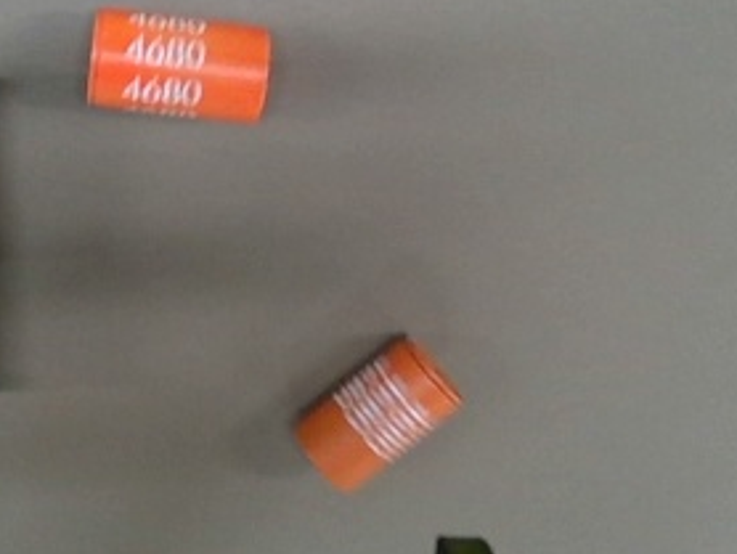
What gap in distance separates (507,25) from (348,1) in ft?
0.267

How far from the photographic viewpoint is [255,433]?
571 mm

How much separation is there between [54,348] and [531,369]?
0.261 metres

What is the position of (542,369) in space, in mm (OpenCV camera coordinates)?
(93, 50, 594)

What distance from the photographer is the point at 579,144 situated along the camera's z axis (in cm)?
54.8

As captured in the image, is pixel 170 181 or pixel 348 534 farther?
pixel 348 534

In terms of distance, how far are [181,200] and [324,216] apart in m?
0.074

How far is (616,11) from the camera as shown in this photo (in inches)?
20.68

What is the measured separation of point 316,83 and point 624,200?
0.178 meters

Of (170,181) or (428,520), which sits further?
(428,520)

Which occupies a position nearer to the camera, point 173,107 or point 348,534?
point 173,107

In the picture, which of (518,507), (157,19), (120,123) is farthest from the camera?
(518,507)

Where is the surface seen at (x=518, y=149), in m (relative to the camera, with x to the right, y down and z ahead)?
(0.075, -0.066, 0.542)

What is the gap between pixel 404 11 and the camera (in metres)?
0.502

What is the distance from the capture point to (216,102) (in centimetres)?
46.4

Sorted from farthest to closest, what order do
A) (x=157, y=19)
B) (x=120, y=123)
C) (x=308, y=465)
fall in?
(x=308, y=465) > (x=120, y=123) > (x=157, y=19)

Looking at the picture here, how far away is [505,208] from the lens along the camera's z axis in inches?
21.75

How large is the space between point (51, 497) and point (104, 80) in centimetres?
24.5

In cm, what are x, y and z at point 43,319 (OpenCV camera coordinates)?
(-16.8, 2.2, 51.9)

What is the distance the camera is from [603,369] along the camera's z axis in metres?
0.602

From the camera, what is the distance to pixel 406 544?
619mm

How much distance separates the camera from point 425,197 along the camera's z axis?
1.774 feet

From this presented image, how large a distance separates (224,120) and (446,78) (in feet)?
0.372
